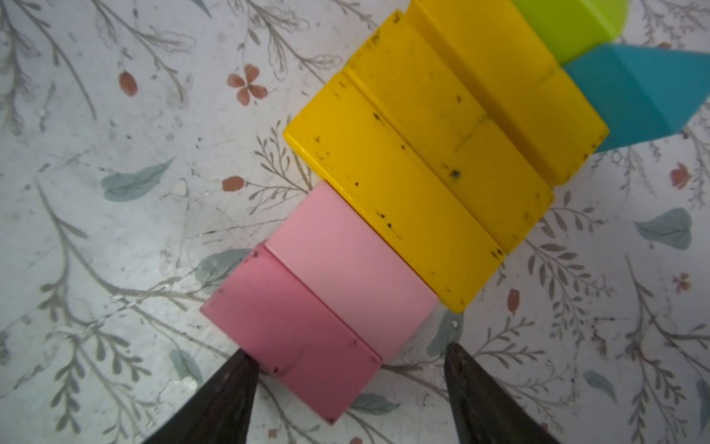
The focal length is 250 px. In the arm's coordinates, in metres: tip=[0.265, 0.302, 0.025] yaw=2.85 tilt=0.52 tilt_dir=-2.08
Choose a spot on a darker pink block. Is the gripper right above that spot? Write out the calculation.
Darker pink block: pixel (291, 330)
Spot straight below the gripper: (353, 361)
Error right in the image ~ -0.022 m
Error up in the image ~ 0.014 m
Image right, in the arm's axes = (cos(yaw), sin(yaw)) = (cos(2.85), sin(2.85)) = (-0.958, 0.287)
Image up, in the arm's axes = (-sin(yaw), cos(yaw)) = (-0.287, -0.958)
Move = error right * image right + error up * image up = -0.022 * (-0.958, 0.287) + 0.014 * (-0.287, -0.958) = (0.017, -0.020) m
Goal = tip + move = (0.265, 0.302) + (0.017, -0.020) = (0.282, 0.282) m
Length of the move = sqrt(0.017**2 + (-0.020)**2) = 0.026 m
Lined up (within 0.02 m)? 0.026 >= 0.02, so no
